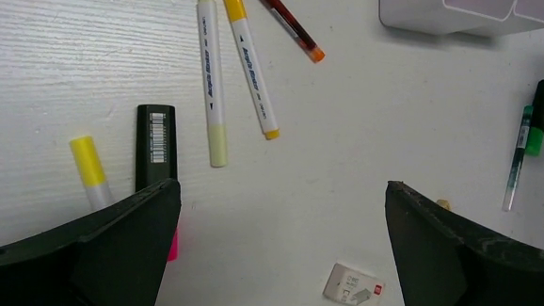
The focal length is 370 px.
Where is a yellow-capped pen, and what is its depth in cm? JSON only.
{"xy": [90, 170], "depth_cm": 22.7}
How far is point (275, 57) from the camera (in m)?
0.296
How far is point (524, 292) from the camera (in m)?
0.058
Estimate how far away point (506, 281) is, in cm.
6.3
